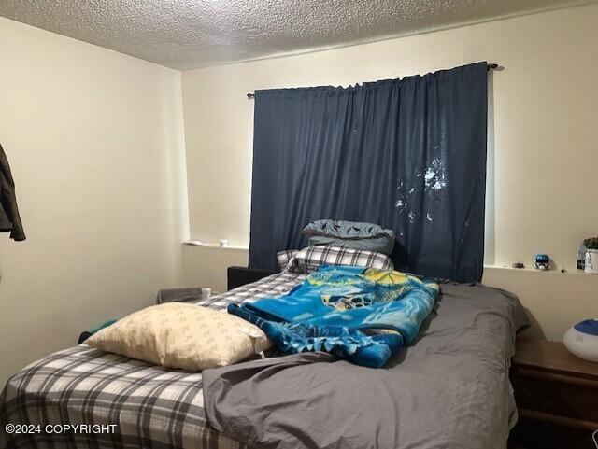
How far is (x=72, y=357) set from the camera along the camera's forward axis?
1621 mm

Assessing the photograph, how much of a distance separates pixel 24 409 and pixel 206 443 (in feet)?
2.31

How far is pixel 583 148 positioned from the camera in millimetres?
2580

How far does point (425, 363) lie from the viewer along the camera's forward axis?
1.56 metres

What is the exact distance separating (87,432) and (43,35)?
2571mm

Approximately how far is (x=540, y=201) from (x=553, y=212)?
10 cm

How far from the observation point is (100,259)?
327 centimetres

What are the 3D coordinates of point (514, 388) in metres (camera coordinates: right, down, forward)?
(1.11, 0.84, 2.26)

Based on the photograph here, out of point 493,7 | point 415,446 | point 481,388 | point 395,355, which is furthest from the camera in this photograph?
point 493,7

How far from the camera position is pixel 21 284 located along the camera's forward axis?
2746mm

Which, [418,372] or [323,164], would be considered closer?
[418,372]

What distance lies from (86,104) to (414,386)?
2912 mm

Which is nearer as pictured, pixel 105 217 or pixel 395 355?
pixel 395 355

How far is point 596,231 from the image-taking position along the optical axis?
2.58m

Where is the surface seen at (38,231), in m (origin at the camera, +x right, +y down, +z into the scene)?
(-1.68, 0.04, 2.84)

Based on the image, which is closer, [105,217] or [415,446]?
[415,446]

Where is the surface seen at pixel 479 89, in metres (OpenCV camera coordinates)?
(1.13, -0.84, 2.74)

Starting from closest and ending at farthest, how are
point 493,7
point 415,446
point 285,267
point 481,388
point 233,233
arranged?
point 415,446, point 481,388, point 493,7, point 285,267, point 233,233

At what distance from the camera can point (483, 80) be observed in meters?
2.73

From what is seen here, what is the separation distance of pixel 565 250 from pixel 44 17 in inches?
135

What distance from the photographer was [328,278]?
2.43 metres

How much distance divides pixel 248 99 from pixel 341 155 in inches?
39.3

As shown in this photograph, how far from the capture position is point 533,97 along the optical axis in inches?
106
